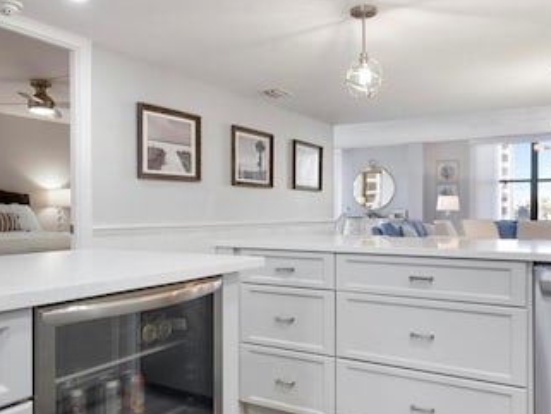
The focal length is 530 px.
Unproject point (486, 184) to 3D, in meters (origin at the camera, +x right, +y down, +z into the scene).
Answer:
(3.67, -0.39, 9.35)

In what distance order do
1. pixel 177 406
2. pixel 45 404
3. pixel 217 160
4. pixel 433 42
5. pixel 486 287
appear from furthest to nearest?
pixel 217 160, pixel 433 42, pixel 486 287, pixel 177 406, pixel 45 404

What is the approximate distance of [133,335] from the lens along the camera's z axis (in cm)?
130

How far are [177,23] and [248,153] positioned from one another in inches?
68.7

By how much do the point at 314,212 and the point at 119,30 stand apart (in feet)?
10.5

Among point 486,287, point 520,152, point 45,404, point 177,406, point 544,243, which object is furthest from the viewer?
point 520,152

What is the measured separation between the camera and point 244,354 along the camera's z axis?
8.71 feet

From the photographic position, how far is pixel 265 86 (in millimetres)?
4074

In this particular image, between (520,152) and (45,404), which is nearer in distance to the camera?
(45,404)

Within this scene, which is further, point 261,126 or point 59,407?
point 261,126

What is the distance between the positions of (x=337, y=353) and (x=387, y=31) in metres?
1.71

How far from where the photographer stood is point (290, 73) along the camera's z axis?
3.71 meters

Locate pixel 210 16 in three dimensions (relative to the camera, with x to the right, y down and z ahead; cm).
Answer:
(-33, -94, 260)

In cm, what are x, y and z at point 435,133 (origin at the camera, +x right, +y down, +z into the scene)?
(268, -124, 901)

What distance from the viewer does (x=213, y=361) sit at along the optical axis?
1456 millimetres

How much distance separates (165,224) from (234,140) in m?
1.04

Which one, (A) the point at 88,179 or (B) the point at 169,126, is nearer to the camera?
(A) the point at 88,179

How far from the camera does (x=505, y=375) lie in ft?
6.71

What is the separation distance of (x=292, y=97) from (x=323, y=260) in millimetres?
2357

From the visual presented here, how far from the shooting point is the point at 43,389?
3.29 feet

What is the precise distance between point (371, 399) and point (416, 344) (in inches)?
12.9

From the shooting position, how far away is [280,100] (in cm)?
459

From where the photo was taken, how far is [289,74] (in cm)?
375
